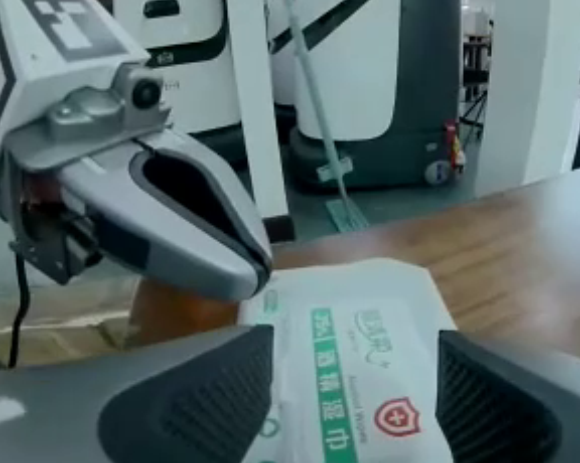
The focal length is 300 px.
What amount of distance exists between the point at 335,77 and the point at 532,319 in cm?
104.7

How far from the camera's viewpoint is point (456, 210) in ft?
1.003

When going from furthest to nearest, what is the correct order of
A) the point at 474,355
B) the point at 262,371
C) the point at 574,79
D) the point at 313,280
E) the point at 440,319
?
the point at 574,79, the point at 313,280, the point at 440,319, the point at 262,371, the point at 474,355

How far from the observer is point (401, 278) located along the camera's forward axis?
0.592 ft

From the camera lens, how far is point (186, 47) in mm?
1208

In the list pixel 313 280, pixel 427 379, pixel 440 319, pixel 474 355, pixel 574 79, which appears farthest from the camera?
pixel 574 79

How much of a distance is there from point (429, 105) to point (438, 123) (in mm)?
87

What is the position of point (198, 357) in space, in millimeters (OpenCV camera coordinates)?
(-24, 32, 77)

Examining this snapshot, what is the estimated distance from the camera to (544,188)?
0.317 metres

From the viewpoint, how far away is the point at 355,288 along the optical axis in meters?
0.179

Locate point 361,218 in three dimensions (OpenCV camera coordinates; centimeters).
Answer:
(25.9, -4.5, 108.8)

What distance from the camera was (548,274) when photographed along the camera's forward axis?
0.680 feet

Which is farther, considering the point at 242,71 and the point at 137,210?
the point at 242,71

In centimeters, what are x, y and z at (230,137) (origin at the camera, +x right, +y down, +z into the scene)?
(-30.2, -45.3, 146.1)

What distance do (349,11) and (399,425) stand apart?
1.160 metres

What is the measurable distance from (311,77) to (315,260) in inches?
26.65

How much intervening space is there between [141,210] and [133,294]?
0.163 meters

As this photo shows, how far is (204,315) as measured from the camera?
0.782 ft

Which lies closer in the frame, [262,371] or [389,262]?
[262,371]

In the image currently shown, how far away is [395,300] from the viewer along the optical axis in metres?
0.167

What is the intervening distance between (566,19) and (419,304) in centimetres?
100.6

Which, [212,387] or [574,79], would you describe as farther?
[574,79]

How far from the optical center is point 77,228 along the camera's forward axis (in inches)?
5.64
